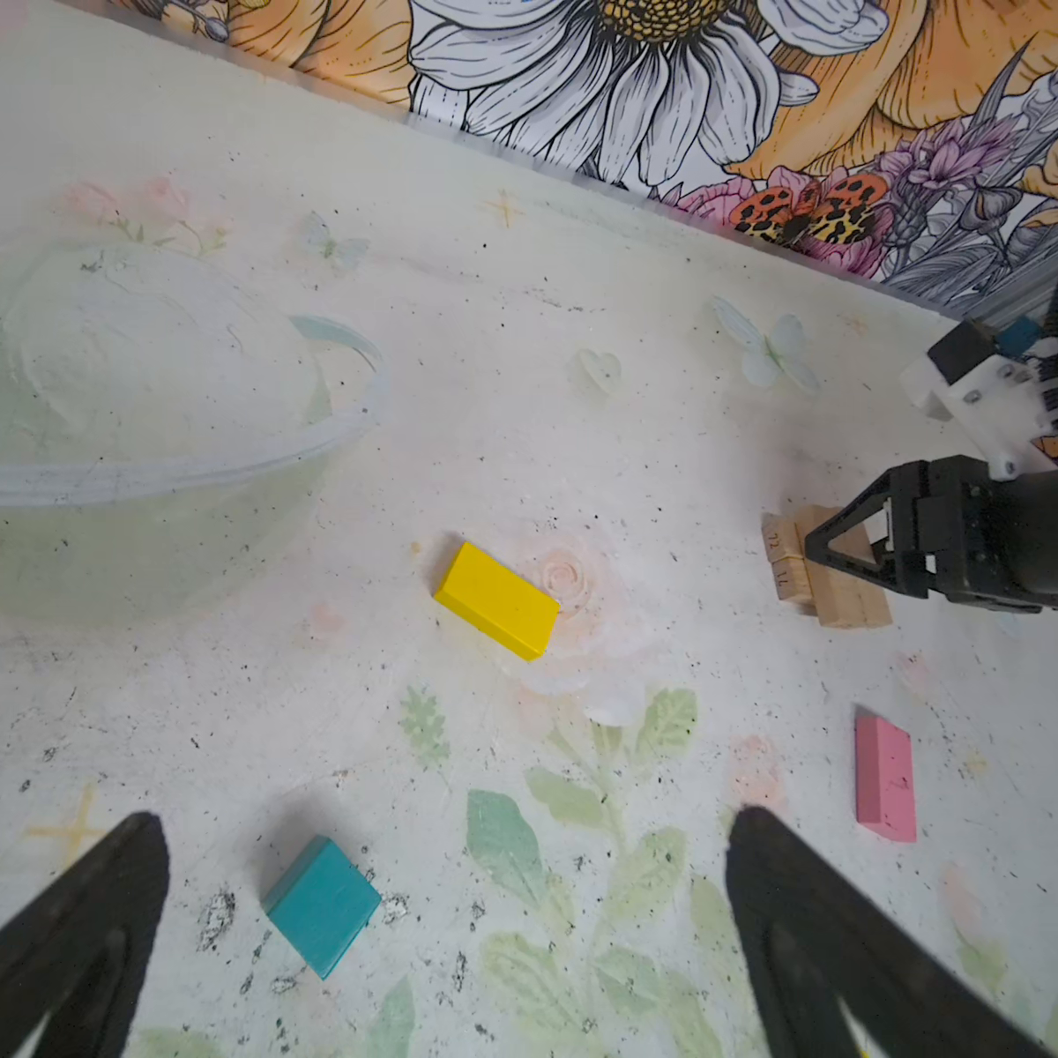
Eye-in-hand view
Measured end to end, the yellow bar at (x=497, y=600) is approximately 6 cm.
The distance between the camera and the teal block at (x=324, y=905) comes out to 21 cm.
The yellow bar at (x=497, y=600) measures 3 cm across.
From the lens, the pink bar at (x=885, y=778) is about 35 cm away.
From the image, the width of the teal block at (x=324, y=905) is estimated at 3 cm.
